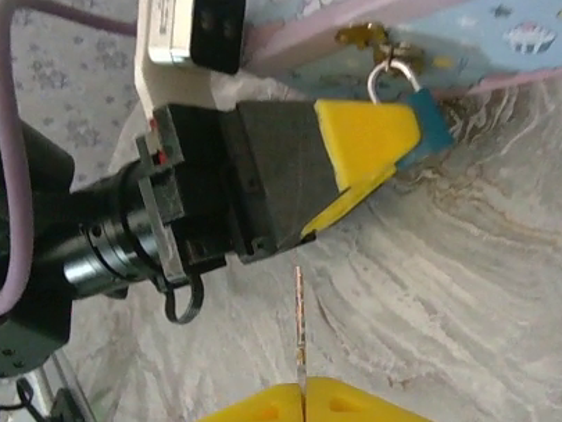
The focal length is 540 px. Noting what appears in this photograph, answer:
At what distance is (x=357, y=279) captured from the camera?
10.23 inches

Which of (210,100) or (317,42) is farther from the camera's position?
(210,100)

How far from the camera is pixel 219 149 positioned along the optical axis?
208 millimetres

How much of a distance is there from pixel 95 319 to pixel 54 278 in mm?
355

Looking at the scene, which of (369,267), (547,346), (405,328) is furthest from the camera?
(369,267)

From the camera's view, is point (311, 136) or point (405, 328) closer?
point (311, 136)

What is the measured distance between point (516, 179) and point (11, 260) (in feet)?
0.613

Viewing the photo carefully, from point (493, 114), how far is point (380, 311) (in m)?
0.097

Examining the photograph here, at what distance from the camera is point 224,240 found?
20.6 cm

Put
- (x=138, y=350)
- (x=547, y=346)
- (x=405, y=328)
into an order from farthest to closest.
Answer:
(x=138, y=350) > (x=405, y=328) > (x=547, y=346)

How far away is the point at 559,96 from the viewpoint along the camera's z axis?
19.7 centimetres

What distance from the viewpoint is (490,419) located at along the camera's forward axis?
7.19 inches

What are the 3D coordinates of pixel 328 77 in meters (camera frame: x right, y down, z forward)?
(0.021, -0.060, 0.241)

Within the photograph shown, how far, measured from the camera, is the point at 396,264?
24.2 cm

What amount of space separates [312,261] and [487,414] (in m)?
0.128

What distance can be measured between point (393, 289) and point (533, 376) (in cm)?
7.5

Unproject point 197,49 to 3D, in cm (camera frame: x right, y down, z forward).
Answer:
(-3.3, -6.5, 21.8)

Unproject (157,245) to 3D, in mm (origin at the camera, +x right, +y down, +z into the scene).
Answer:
(-44, 12, 195)

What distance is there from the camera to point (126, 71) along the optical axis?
764 millimetres

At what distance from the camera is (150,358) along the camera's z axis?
0.427 metres

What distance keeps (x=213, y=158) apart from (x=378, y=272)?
0.314 ft

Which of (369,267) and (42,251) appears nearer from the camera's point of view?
(42,251)

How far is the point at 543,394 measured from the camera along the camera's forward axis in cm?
17.0
